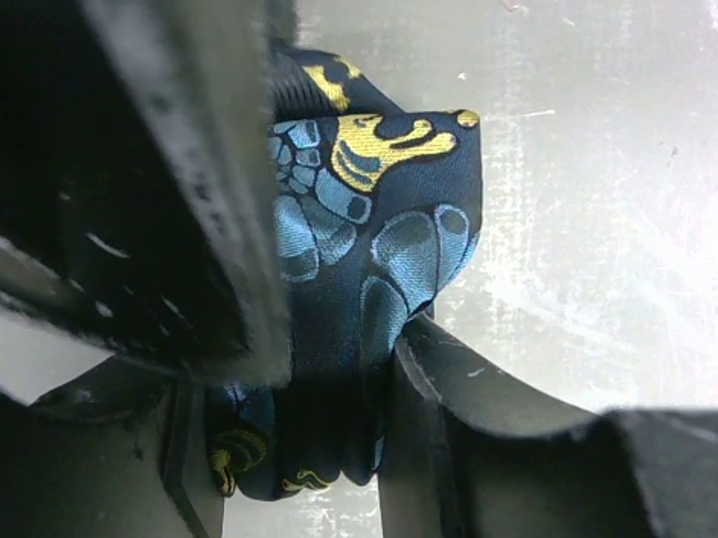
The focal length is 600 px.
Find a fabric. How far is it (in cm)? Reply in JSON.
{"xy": [377, 208], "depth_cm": 10.3}
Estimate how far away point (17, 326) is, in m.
0.158
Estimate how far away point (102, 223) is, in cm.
5.5
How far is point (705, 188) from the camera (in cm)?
15.6
